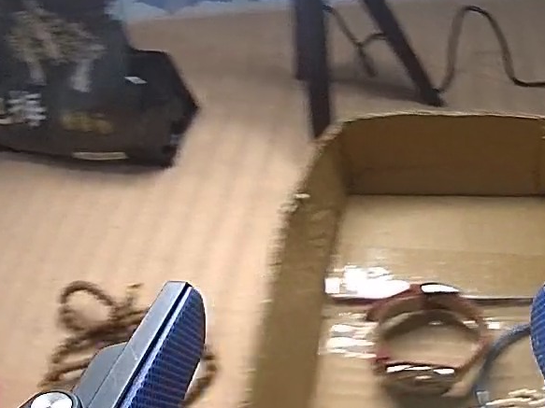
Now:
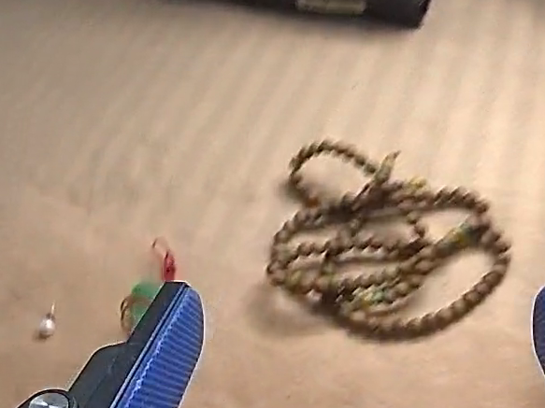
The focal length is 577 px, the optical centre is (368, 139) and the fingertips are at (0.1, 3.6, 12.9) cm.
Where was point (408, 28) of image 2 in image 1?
[162, 168]
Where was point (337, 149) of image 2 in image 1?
[86, 288]
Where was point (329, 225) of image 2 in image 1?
[90, 346]
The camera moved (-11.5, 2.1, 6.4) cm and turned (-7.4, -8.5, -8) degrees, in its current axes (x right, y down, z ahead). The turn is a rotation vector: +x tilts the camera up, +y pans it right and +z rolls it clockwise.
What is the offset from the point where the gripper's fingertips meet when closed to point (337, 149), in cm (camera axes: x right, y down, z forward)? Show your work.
Match in image 1: (86, 288)
Lens distortion: too large to triangulate
Estimated depth ~ 27.6 cm
Right of the camera = (x - centre x) * depth / focal length = (337 - 368) * 27.6 / 577 = -1.5 cm
Down from the camera = (y - centre y) * depth / focal length = (149 - 139) * 27.6 / 577 = 0.5 cm
Offset = (right, down, depth) - fingertips = (-1.5, 0.5, 27.6) - (0.1, 3.6, 12.9) = (-1.6, -3.1, 14.7) cm
Between the fingers? no
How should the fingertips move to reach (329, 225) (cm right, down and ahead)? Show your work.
Match in image 1: (90, 346)
Lens distortion: too large to triangulate
Estimated depth ~ 27.6 cm
Right of the camera = (x - centre x) * depth / focal length = (329 - 368) * 27.6 / 577 = -1.9 cm
Down from the camera = (y - centre y) * depth / focal length = (225 - 139) * 27.6 / 577 = 4.1 cm
Offset = (right, down, depth) - fingertips = (-1.9, 4.1, 27.6) - (0.1, 3.6, 12.9) = (-2.0, 0.5, 14.7) cm
Between the fingers? no
